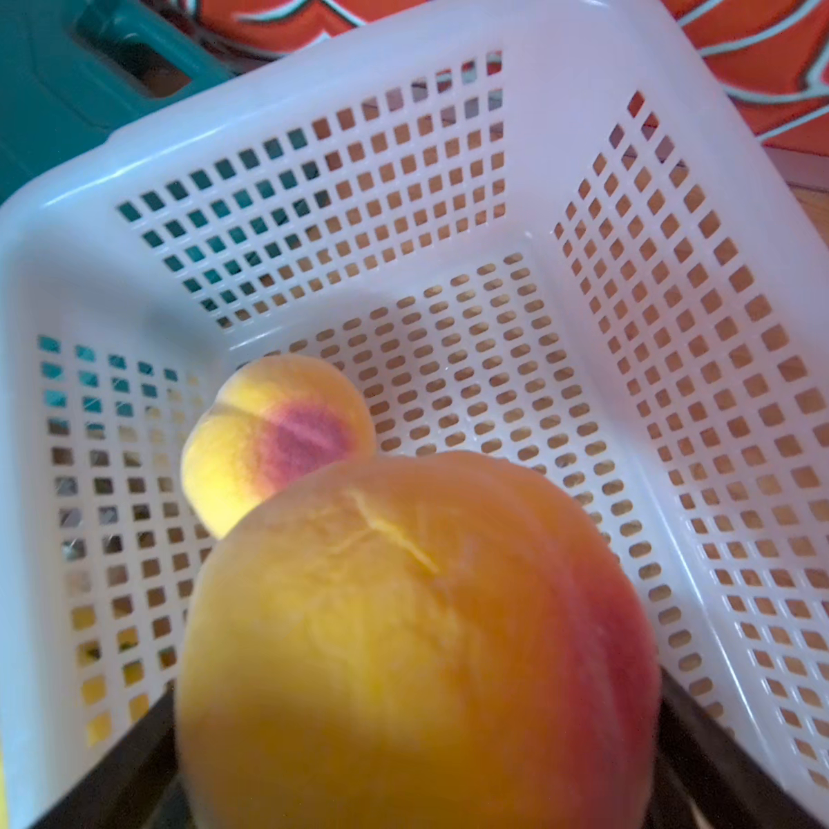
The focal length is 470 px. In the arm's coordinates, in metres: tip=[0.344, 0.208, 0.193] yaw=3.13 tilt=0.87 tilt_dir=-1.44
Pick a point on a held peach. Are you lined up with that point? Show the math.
Held peach: pixel (412, 631)
Spot straight below the gripper: (428, 673)
Error right in the image ≈ 0.004 m
Error up in the image ≈ 0.008 m
Image right, in the arm's axes = (cos(yaw), sin(yaw)) = (cos(3.13), sin(3.13)) = (-1.000, 0.012)
Image up, in the arm's axes = (-sin(yaw), cos(yaw)) = (-0.012, -1.000)
Move = error right × image right + error up × image up = 0.004 × (-1.000, 0.012) + 0.008 × (-0.012, -1.000) = (-0.004, -0.008) m
Target = tip + move = (0.344, 0.208) + (-0.004, -0.008) = (0.340, 0.200) m
Distance to move = √((-0.004)² + (-0.008)²) = 0.009 m
Lined up (within 0.02 m)? 0.009 < 0.02, so yes
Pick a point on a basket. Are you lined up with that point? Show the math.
Basket: pixel (10, 287)
Spot straight below the gripper: (428, 673)
Error right in the image ≈ -0.162 m
Error up in the image ≈ 0.116 m
Image right, in the arm's axes = (cos(yaw), sin(yaw)) = (cos(3.13), sin(3.13)) = (-1.000, 0.012)
Image up, in the arm's axes = (-sin(yaw), cos(yaw)) = (-0.012, -1.000)
Move = error right × image right + error up × image up = -0.162 × (-1.000, 0.012) + 0.116 × (-0.012, -1.000) = (0.161, -0.118) m
Target = tip + move = (0.344, 0.208) + (0.161, -0.118) = (0.505, 0.090) m
Distance to move = √(0.161² + (-0.118)²) = 0.200 m
Lined up (within 0.02 m)? 0.200 ≥ 0.02, so no
